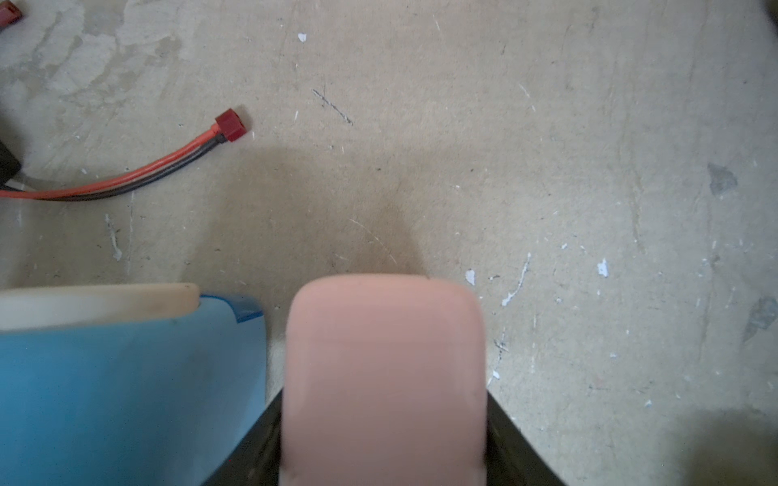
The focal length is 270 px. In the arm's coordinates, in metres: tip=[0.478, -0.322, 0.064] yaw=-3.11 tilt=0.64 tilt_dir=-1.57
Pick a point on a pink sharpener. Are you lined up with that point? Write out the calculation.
Pink sharpener: at (385, 357)
Spot straight below the gripper: (386, 392)
Gap right in the picture ≈ -0.001 m
Gap up in the picture ≈ 0.018 m
Picture right, in the arm's axes = (cos(yaw), sin(yaw)) = (cos(-3.11), sin(-3.11)) = (-1.000, -0.032)
Picture up, in the arm's axes = (-sin(yaw), cos(yaw)) = (0.032, -1.000)
Move = gap right · picture right + gap up · picture up = -0.001 · (-1.000, -0.032) + 0.018 · (0.032, -1.000) = (0.002, -0.018) m
Target = tip + move = (0.478, -0.322) + (0.002, -0.018) = (0.480, -0.340) m
Length of the move = √(0.002² + (-0.018)²) = 0.018 m
Lined up (within 0.02 m)? 0.018 < 0.02, so yes
